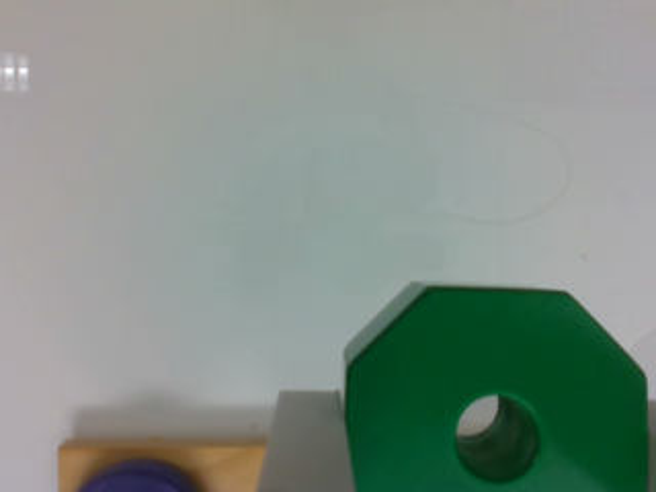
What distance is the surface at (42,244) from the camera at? about 14.0 inches
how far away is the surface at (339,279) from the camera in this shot about 14.1 inches
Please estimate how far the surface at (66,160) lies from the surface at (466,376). about 12.1 inches
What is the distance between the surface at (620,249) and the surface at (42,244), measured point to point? about 12.8 inches
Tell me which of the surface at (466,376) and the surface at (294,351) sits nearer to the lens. the surface at (466,376)
